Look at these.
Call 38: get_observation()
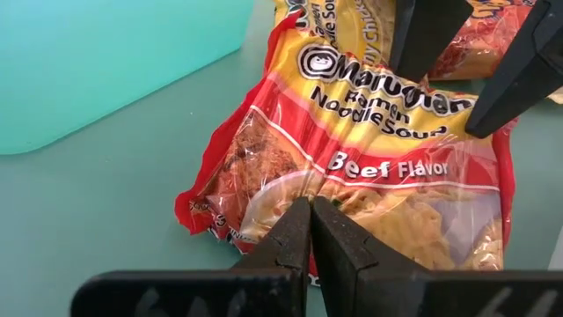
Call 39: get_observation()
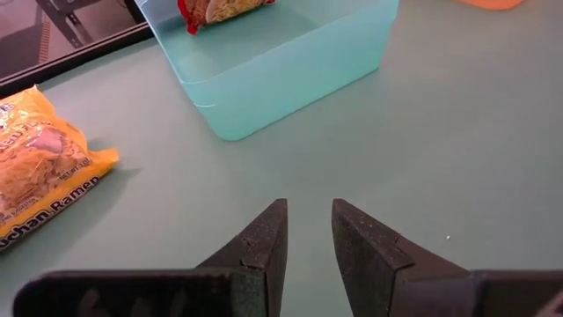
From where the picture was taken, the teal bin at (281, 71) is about 20 cm away.
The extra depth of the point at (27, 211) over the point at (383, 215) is 3 cm.
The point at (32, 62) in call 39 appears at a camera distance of 251 cm.
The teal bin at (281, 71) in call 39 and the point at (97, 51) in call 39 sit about 29 cm from each other.
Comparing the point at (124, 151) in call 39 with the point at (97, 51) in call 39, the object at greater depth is the point at (97, 51) in call 39.
